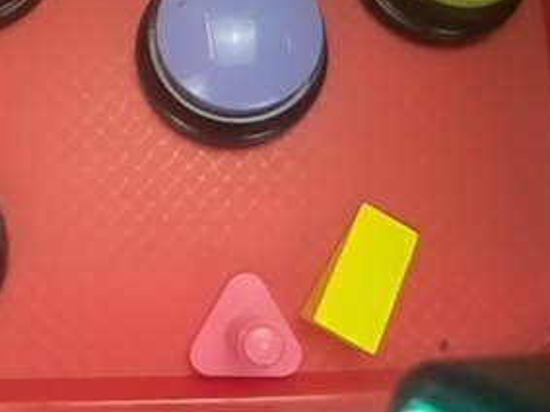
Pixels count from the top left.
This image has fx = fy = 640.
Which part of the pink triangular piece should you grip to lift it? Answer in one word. Knob
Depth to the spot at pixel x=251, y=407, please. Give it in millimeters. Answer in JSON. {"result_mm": 272}
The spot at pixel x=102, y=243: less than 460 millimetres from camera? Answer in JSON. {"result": true}
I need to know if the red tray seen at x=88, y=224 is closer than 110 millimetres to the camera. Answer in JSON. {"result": false}
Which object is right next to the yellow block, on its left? The pink triangular piece with a knob
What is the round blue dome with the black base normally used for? Pressing, as a push button
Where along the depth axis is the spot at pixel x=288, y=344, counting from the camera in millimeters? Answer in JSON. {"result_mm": 283}
